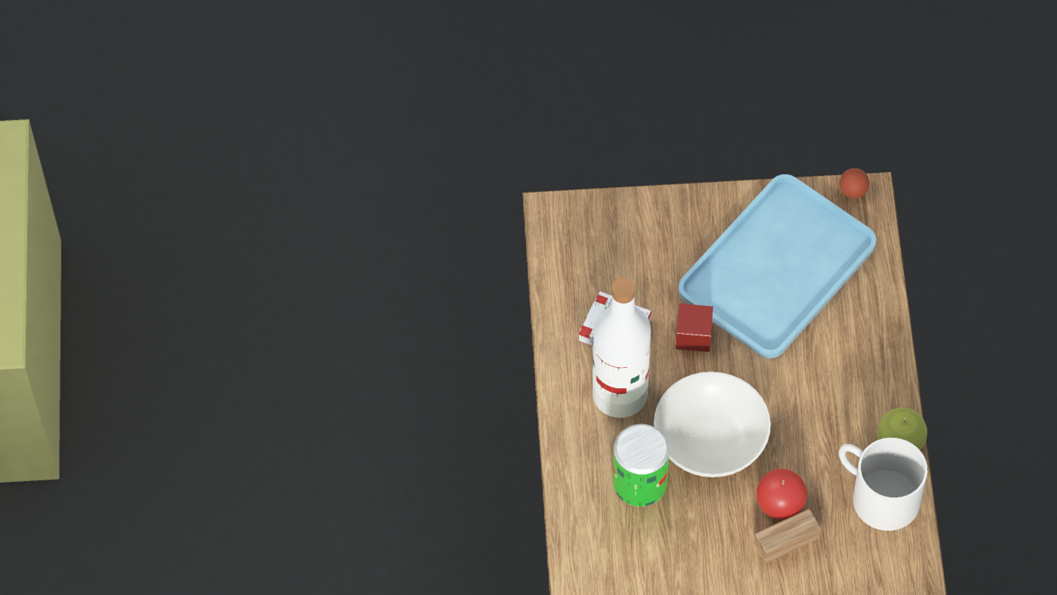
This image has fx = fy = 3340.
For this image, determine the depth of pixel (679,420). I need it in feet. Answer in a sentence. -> I'd say 15.0 feet.
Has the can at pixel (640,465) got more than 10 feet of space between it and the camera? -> yes
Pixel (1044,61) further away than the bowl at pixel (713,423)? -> yes
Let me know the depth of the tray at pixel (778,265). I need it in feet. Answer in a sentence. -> It's roughly 15.4 feet from the lens.
